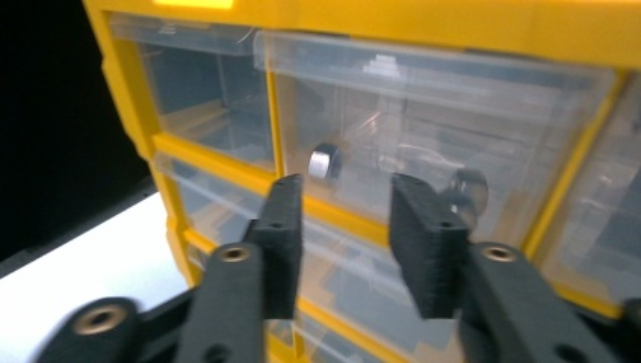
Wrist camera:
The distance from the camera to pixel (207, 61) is 18.5 centimeters.
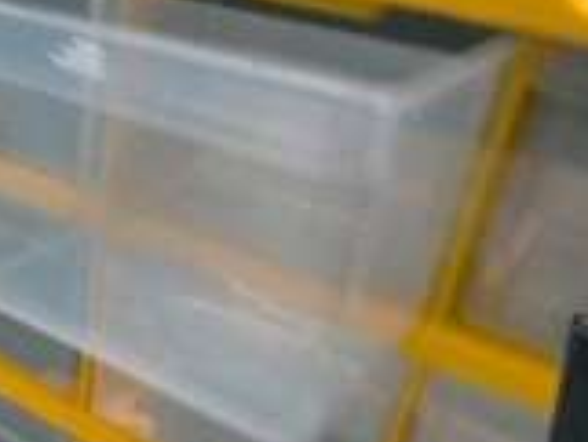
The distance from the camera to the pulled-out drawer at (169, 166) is 16.3 centimeters.
